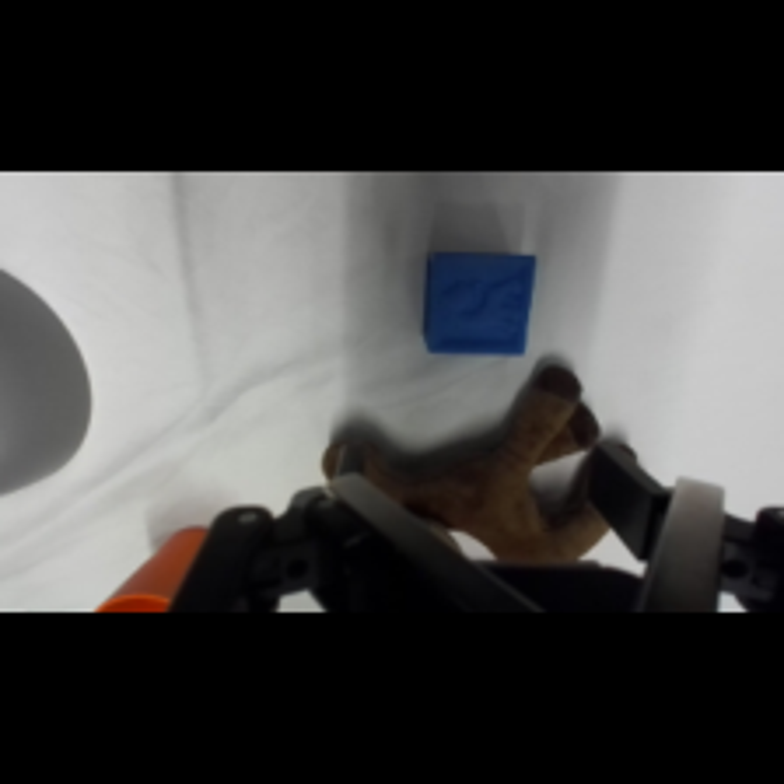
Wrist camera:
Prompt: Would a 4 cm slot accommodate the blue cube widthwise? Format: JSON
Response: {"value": false}

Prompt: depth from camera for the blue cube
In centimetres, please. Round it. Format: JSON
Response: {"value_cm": 24}

